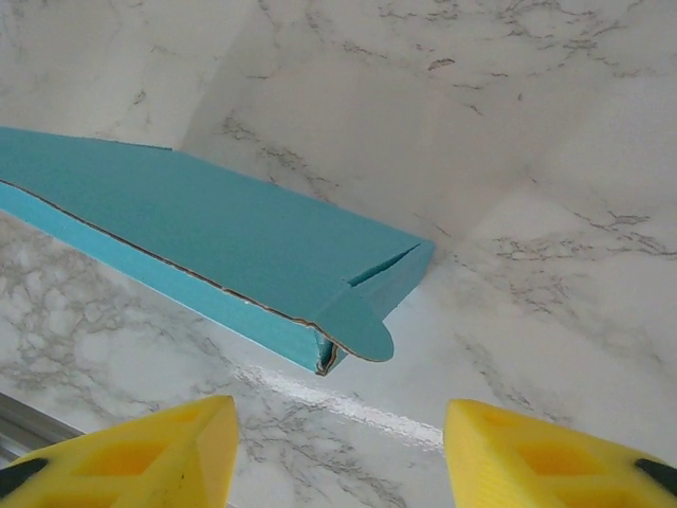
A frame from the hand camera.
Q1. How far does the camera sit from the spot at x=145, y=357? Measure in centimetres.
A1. 31.6 centimetres

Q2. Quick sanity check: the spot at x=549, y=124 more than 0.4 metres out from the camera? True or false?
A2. False

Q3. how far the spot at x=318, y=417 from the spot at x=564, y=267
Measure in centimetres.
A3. 17.1 centimetres

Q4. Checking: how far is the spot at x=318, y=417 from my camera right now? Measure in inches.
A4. 10.5 inches

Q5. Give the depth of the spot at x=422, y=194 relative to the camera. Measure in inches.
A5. 9.6 inches

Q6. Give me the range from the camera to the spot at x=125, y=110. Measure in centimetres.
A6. 32.1 centimetres

